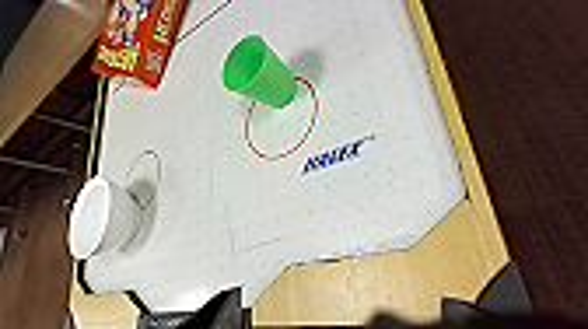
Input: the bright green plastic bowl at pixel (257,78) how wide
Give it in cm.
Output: I'd estimate 5.4 cm.
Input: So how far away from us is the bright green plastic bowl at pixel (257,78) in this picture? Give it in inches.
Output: Somewhere near 14.5 in.
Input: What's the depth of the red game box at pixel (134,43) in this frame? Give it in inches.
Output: The red game box at pixel (134,43) sits about 25.9 in away.
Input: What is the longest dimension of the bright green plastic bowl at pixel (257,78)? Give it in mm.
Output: Looks like 97 mm.
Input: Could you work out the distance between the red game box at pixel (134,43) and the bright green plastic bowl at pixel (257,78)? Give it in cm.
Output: Best guess: 43.7 cm.
